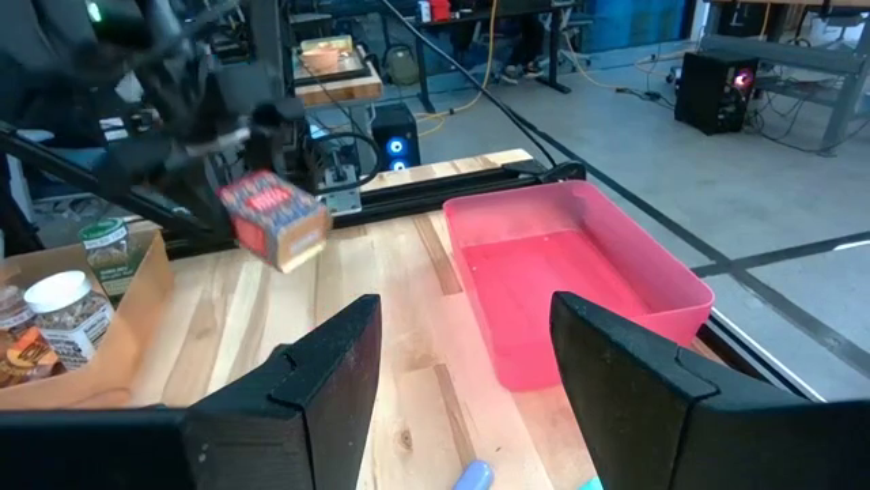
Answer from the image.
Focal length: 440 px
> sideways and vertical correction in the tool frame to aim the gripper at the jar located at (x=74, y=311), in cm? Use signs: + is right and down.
(-33.0, 13.3)
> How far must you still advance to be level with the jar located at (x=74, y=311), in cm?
24.5
